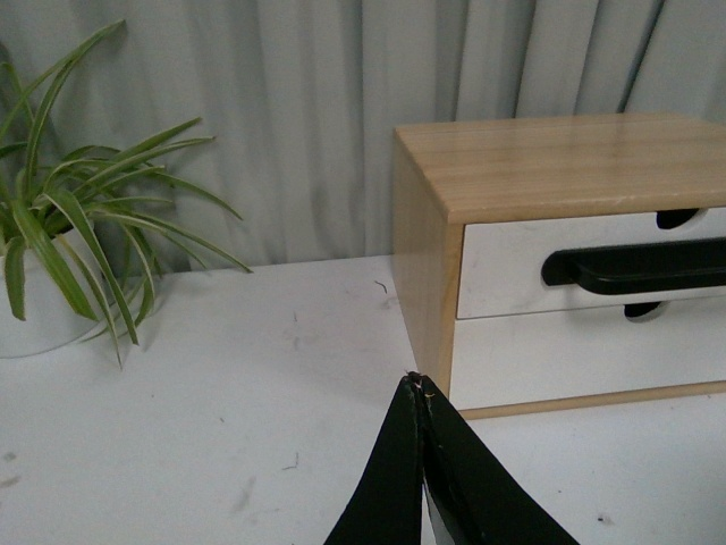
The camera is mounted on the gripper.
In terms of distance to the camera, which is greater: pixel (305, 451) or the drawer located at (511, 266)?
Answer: pixel (305, 451)
